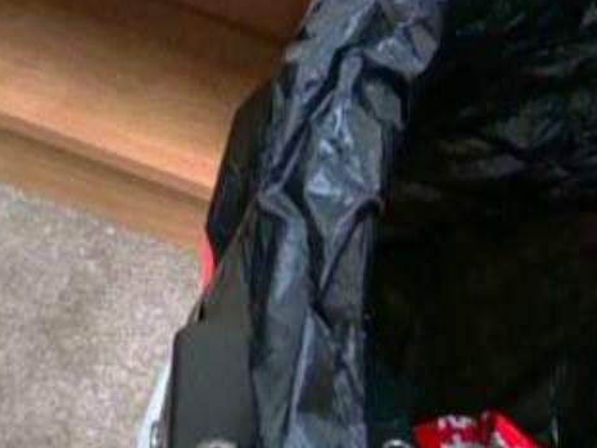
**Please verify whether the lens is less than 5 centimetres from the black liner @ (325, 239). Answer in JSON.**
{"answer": false}

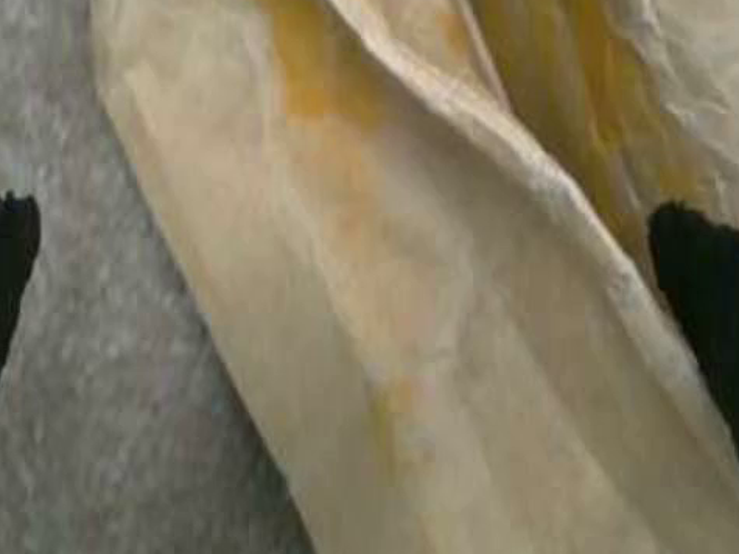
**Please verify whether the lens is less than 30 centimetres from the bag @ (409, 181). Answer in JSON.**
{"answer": true}

